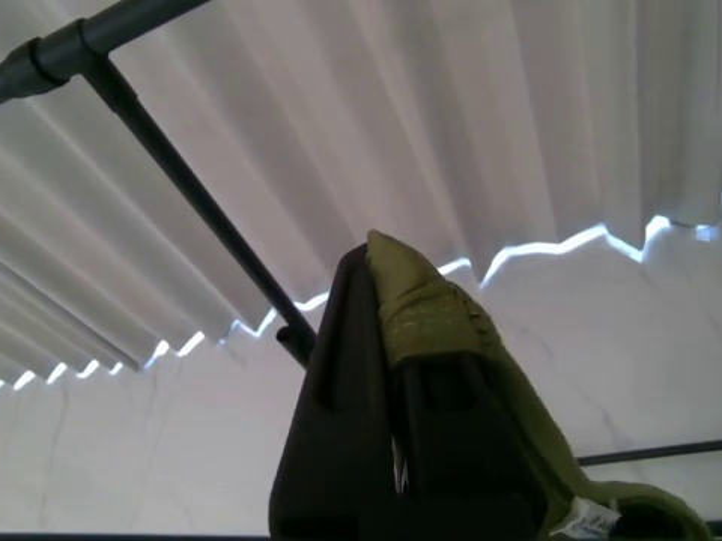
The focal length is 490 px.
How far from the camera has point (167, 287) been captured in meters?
1.59

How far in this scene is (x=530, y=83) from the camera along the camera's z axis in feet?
3.61

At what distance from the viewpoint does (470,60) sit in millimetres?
1067

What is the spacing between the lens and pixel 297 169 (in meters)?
1.28

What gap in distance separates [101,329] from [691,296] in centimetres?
183.5

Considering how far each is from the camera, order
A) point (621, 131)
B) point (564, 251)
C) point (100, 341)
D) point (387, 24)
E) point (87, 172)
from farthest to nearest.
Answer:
point (100, 341) → point (564, 251) → point (87, 172) → point (621, 131) → point (387, 24)

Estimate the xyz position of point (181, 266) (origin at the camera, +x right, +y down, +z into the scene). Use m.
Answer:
(-0.583, -0.012, 1.546)

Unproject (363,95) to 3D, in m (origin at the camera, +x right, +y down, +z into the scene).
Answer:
(0.006, -0.407, 1.126)

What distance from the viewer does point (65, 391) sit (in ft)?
6.33

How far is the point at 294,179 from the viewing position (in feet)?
4.28

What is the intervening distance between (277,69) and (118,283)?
943 millimetres

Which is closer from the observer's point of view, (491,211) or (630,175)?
(630,175)

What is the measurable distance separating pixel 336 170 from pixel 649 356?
89.4 cm

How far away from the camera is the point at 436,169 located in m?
1.24

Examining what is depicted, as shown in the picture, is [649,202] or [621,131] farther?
[649,202]

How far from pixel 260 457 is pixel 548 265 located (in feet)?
3.34

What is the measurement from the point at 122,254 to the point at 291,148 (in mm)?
661

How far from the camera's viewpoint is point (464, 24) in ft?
3.30

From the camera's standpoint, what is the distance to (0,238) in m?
1.42

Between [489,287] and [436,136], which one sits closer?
[436,136]

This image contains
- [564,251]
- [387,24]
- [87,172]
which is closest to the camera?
[387,24]

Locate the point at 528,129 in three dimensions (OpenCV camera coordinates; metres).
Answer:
(0.402, -0.337, 1.180)

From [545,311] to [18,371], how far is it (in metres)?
2.13
